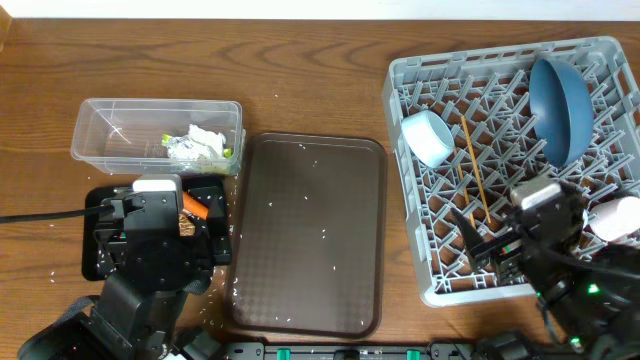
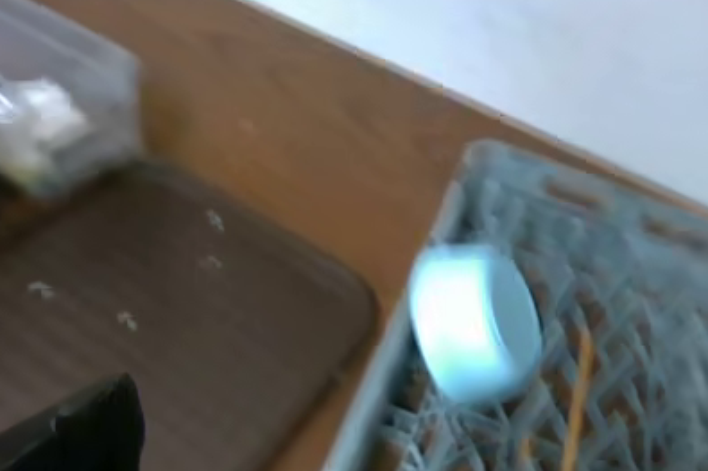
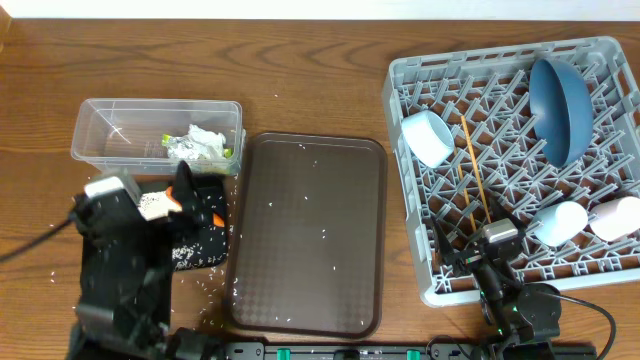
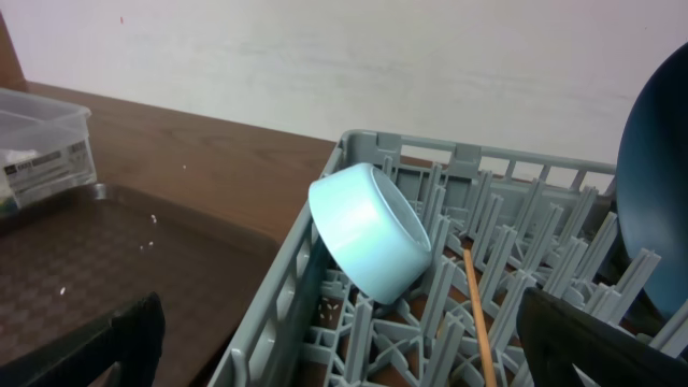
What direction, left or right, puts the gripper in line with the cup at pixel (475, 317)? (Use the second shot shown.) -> right
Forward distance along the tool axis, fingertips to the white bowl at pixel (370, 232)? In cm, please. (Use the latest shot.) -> 13 cm
